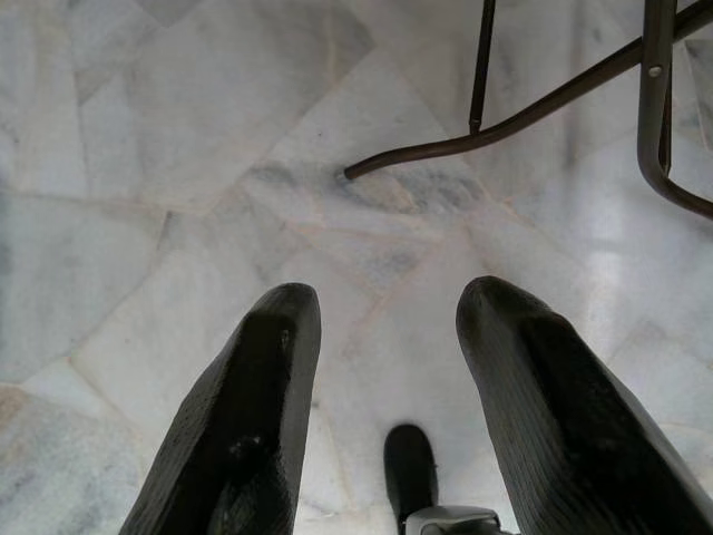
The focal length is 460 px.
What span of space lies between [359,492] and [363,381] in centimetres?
15.4

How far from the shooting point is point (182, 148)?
31.95 inches

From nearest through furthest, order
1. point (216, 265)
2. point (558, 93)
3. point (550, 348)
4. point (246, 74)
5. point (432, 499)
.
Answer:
point (550, 348), point (558, 93), point (432, 499), point (216, 265), point (246, 74)

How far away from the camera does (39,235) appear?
0.786 metres

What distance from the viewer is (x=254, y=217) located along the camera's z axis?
2.490ft

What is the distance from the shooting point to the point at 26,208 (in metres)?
0.805

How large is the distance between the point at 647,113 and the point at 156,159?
0.745 metres

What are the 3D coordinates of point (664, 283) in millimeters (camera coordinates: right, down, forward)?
(470, 25, 696)

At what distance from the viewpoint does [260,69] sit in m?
0.846

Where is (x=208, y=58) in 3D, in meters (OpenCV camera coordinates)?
(-0.286, -0.397, 0.856)

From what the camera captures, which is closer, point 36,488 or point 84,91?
point 36,488

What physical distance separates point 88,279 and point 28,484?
0.318 m

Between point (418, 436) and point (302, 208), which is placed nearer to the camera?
point (418, 436)

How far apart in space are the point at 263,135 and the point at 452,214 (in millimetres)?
361

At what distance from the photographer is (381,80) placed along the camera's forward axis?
2.698 feet

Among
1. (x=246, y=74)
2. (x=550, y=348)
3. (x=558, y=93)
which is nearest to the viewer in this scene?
(x=550, y=348)

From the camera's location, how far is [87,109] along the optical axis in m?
0.844

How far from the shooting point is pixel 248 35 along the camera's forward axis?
86.4cm

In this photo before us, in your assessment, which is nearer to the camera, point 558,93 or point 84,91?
point 558,93

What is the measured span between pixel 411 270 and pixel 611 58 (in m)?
0.385

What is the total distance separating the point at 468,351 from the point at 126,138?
89.1cm

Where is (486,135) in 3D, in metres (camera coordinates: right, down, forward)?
(0.164, -0.171, 0.587)

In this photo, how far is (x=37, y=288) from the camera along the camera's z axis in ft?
2.483
